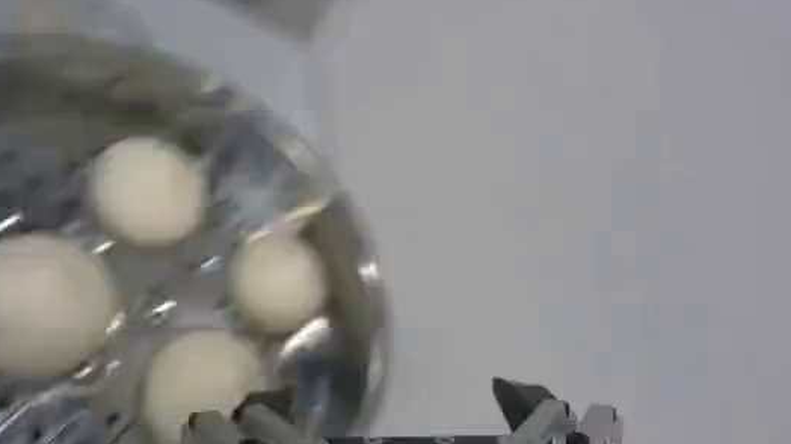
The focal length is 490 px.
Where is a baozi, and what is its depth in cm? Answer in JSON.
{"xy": [30, 304], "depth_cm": 23.5}
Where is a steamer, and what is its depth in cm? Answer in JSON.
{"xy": [340, 262], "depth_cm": 37.4}
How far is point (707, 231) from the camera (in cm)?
36.0
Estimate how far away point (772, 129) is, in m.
0.338
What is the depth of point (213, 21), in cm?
71.5
